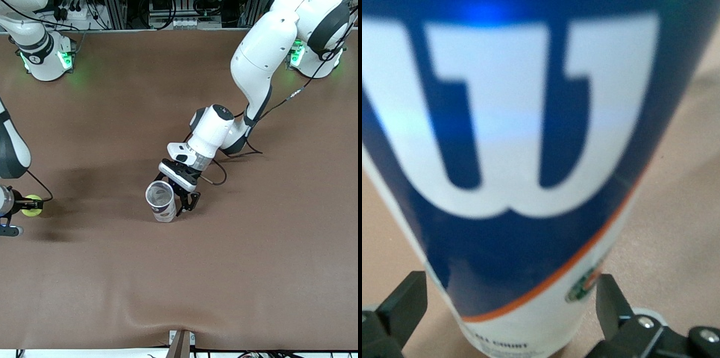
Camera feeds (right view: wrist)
### Say the move that gets the fingers lined up with the can @ [528, 149].
1 cm to the right and 8 cm up

### So how far away from us is the can @ [528, 149] in this picture?
7 cm

